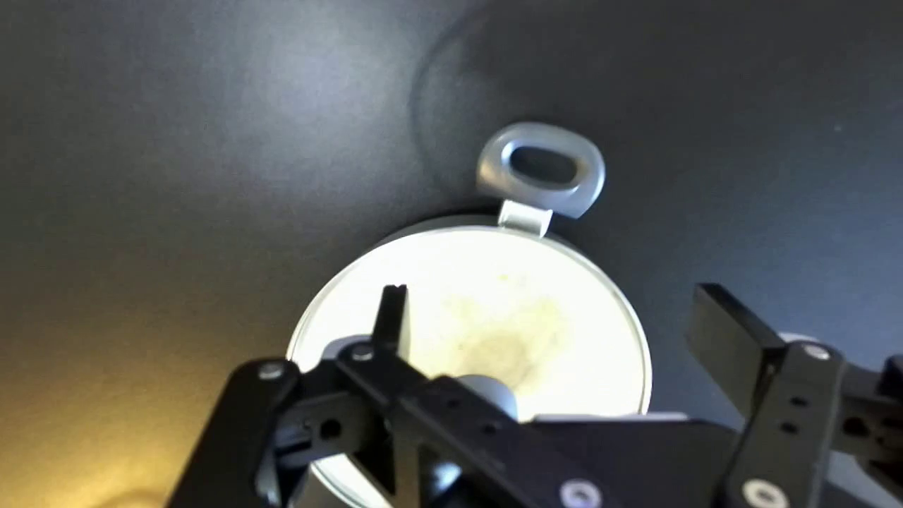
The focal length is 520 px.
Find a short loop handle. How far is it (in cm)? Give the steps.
Pixel: (540, 197)
Edge pixels: (482, 149), (604, 183)
Span in the image = √((604 − 482)² + (183 − 149)²) = 127 px
Real span ≈ 8.0 cm
Depth = focal length × real span ÷ span in the image = 520 × 8.0 ÷ 127 = 32.8 cm
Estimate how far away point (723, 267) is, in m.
0.425
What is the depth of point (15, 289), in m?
0.423
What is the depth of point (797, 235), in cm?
41.7
